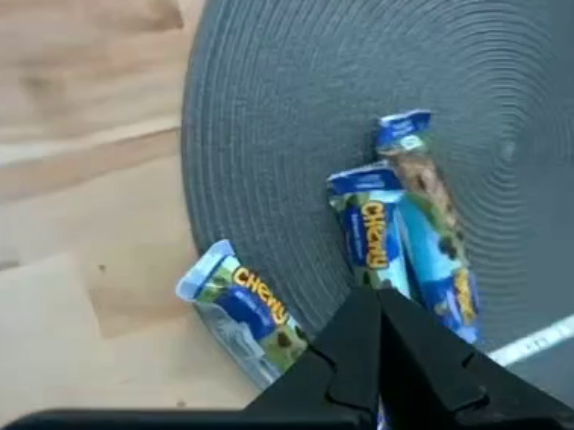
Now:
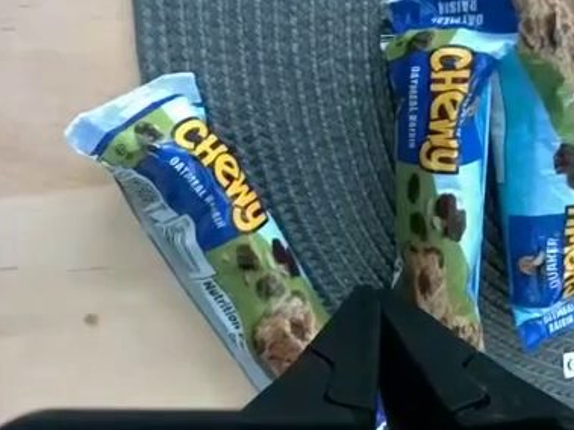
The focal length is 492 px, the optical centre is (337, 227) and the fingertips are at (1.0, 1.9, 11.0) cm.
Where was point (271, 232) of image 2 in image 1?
[292, 322]
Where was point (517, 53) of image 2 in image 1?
[405, 197]
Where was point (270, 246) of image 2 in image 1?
[294, 330]
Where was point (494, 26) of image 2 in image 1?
[390, 186]
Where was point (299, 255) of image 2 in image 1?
[304, 333]
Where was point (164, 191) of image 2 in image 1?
[229, 311]
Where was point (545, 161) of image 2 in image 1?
[434, 248]
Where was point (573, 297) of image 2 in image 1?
[471, 323]
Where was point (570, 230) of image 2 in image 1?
[457, 284]
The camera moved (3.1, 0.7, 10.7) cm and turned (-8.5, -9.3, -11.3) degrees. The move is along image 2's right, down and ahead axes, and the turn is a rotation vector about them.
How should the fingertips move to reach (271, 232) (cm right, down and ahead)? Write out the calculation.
Match in image 1: (292, 322)
Lens distortion: small
Corrected for the turn = (292, 322) rotated by (8.5, 9.3, 11.3) degrees = (361, 245)
Parallax in x = 361 - 271 = 90 px
Pixels from centre = 361 - 337 = 24 px
Depth = (focal length * move right - pixels from centre * move ahead) / parallax = (492 * 3.1 - 24 * 10.7) / 90 = (1525.2 - 256.8) / 90 = 1268.4 / 90 = 14.1 cm
Right of the camera = (x - centre x) * depth / focal length = (271 - 337) * 14.1 / 492 = -1.9 cm
Down from the camera = (y - centre y) * depth / focal length = (232 - 227) * 14.1 / 492 = 0.1 cm
From the fingertips = (right, down, depth) - fingertips = (-1.9, 0.1, 14.1) - (1.0, 1.9, 11.0) = (-2.9, -1.8, 3.1) cm
Between the fingers? no
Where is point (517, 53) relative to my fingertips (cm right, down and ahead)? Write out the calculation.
Match in image 1: (405, 197)
Lens distortion: small
Corrected for the turn = (405, 197) rotated by (8.5, 9.3, 11.3) degrees = (503, 143)
Parallax in y = 143 - 53 = 90 px
Pixels from centre = 143 - 227 = -84 px
Depth = (focal length * move down - pixels from centre * move ahead) / parallax = (492 * 0.7 - (-84) * 10.7) / 90 = (344.4 - (-898.8)) / 90 = 1243.2 / 90 = 13.8 cm
Right of the camera = (x - centre x) * depth / focal length = (517 - 337) * 13.8 / 492 = 5.0 cm
Down from the camera = (y - centre y) * depth / focal length = (53 - 227) * 13.8 / 492 = -4.9 cm
From the fingertips = (right, down, depth) - fingertips = (5.0, -4.9, 13.8) - (1.0, 1.9, 11.0) = (4.0, -6.8, 2.8) cm
Between the fingers? no
